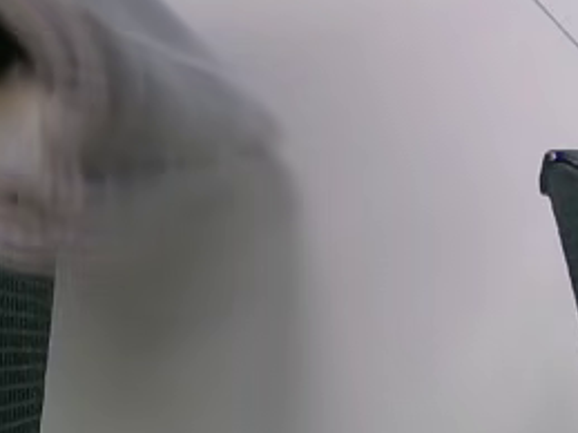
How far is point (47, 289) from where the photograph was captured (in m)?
0.08

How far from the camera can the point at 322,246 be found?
0.19 metres

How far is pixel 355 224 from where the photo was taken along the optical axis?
0.639ft

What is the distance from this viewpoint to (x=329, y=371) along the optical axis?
0.17 m

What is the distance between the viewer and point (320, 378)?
173 millimetres

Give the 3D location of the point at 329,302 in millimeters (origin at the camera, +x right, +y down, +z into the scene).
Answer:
(8, 17, 182)

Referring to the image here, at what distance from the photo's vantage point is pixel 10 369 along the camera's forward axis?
0.248 ft

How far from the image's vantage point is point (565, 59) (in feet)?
0.88

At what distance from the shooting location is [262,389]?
0.547ft

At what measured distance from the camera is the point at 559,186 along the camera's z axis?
0.10m
